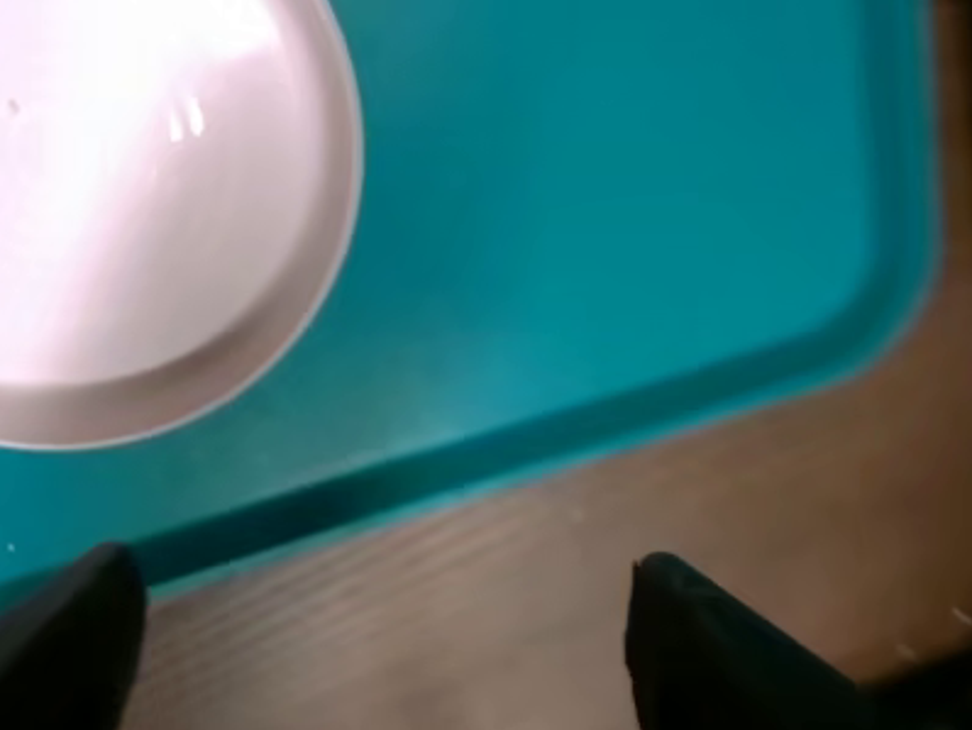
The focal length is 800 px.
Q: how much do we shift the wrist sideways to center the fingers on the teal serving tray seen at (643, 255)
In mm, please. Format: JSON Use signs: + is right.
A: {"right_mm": 94}
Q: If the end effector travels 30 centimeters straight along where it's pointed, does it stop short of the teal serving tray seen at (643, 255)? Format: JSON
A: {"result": false}
